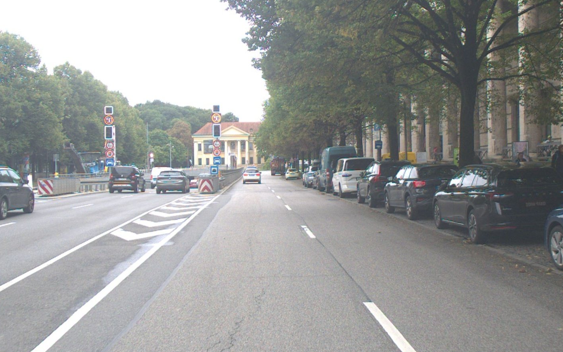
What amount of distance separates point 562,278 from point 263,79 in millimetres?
14192

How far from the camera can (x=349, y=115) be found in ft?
132

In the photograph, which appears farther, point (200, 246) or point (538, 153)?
point (538, 153)

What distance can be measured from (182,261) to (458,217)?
21.4ft

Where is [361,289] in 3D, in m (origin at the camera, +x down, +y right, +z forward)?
(1.36, 1.00, 8.17)

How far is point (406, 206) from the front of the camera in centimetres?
1877

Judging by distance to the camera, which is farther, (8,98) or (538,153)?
(8,98)

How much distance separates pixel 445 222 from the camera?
1530cm

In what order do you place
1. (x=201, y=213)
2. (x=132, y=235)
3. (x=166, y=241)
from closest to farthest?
(x=166, y=241), (x=132, y=235), (x=201, y=213)

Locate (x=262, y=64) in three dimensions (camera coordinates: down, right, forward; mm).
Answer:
(-3481, -615, 21039)

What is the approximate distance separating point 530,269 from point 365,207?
15508mm

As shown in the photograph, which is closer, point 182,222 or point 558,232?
point 558,232

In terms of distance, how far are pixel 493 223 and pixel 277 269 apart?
463 cm

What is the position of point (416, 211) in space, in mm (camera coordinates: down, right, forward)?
(940, 3768, 18055)

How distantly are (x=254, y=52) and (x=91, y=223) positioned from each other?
23.9 ft

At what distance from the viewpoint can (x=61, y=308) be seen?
23.2 ft

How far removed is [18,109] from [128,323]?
249 ft

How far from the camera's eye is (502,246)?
40.3ft

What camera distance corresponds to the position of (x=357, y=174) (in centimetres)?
3122

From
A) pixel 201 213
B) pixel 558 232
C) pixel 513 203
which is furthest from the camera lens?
pixel 201 213

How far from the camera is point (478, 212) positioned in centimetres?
1242

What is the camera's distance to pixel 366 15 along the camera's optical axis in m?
14.9

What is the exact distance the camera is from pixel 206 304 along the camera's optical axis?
23.9ft
